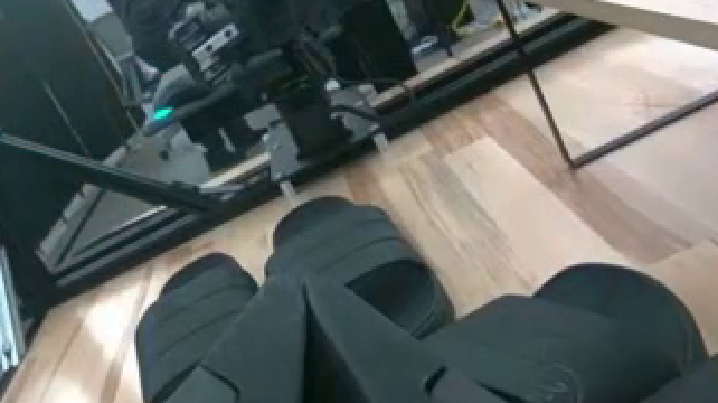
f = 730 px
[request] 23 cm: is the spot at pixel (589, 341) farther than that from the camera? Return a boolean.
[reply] True
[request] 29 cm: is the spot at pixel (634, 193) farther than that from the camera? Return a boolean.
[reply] True
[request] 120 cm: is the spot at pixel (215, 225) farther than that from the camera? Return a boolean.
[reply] False
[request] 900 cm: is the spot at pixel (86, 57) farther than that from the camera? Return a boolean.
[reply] False
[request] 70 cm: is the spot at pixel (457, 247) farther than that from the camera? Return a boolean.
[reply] False
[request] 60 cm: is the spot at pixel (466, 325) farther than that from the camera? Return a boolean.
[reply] False
